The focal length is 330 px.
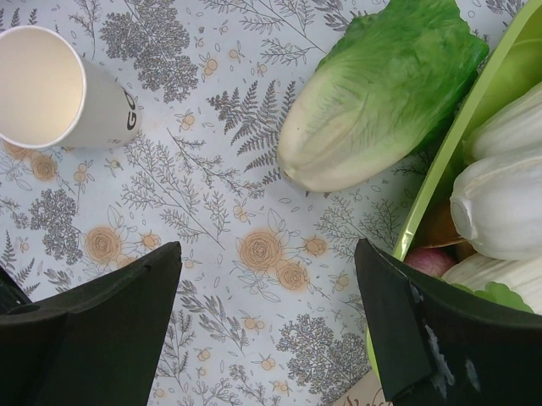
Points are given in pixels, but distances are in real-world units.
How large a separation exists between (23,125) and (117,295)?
0.247 meters

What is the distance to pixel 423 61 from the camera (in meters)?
0.223

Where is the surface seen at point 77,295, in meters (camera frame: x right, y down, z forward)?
(-0.051, 0.023, 0.086)

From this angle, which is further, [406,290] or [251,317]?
[251,317]

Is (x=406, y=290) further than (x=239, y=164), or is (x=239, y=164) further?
(x=239, y=164)

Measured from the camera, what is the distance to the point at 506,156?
0.206 metres

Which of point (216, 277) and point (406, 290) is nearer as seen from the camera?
point (406, 290)

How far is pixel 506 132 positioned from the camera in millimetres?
247

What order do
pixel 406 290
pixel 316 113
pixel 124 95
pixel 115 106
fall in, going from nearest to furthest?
pixel 406 290 → pixel 316 113 → pixel 115 106 → pixel 124 95

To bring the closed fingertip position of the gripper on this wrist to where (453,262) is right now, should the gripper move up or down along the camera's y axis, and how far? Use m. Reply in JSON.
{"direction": "down", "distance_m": 0.027}

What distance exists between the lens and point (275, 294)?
343mm

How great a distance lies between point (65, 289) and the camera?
0.364 m

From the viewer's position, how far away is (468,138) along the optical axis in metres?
0.281

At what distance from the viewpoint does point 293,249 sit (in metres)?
0.339

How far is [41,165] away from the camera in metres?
0.358

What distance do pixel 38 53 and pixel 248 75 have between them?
17.6 cm

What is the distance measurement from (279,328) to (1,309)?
0.317m

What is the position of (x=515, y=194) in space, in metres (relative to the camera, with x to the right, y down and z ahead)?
(0.139, -0.007, 0.187)

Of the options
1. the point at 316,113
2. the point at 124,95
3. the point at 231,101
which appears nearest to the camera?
the point at 316,113

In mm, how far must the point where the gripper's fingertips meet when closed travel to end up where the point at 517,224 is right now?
145

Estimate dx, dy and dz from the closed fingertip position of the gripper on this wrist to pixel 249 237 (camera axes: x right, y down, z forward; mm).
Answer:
(-21, 12, 193)

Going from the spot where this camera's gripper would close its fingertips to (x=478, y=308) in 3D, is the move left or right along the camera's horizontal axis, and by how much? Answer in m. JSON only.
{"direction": "right", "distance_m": 0.050}

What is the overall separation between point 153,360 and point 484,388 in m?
0.099

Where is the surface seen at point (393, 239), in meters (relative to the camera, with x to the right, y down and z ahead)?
(0.121, 0.033, 0.329)

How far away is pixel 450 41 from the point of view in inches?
8.75

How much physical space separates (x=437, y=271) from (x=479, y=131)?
0.391 ft

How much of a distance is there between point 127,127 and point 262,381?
29.3cm
